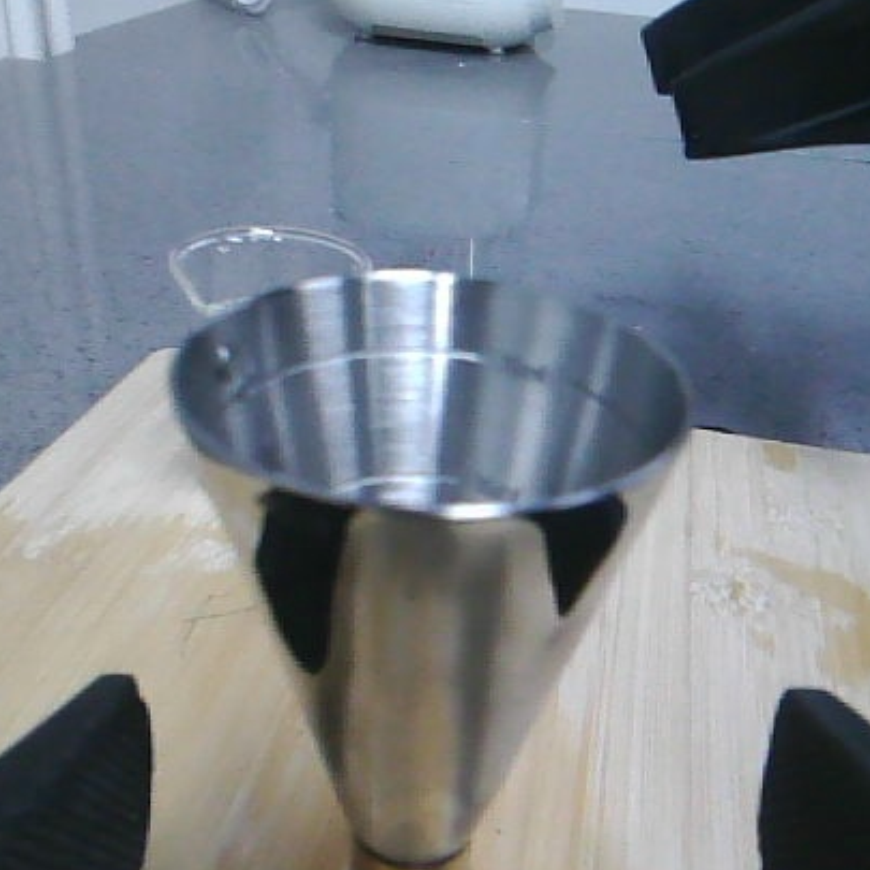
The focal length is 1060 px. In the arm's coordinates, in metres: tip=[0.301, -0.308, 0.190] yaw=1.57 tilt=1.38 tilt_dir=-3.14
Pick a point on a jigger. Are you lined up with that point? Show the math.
Jigger: at (439, 452)
Where the gripper would land, going straight down: (459, 858)
Gap right in the picture: about -0.004 m
Gap up in the picture: about 0.019 m
Picture right, in the arm's axes = (cos(yaw), sin(yaw)) = (cos(1.57), sin(1.57)) = (0.001, 1.000)
Picture up, in the arm's axes = (-sin(yaw), cos(yaw)) = (-1.000, 0.001)
Move = gap right * picture right + gap up * picture up = -0.004 * (0.001, 1.000) + 0.019 * (-1.000, 0.001) = (-0.019, -0.004) m
Target = tip + move = (0.301, -0.308) + (-0.019, -0.004) = (0.282, -0.312) m
Length of the move = sqrt((-0.019)^2 + (-0.004)^2) = 0.019 m
Lined up (within 0.02 m)? 0.019 < 0.02, so yes
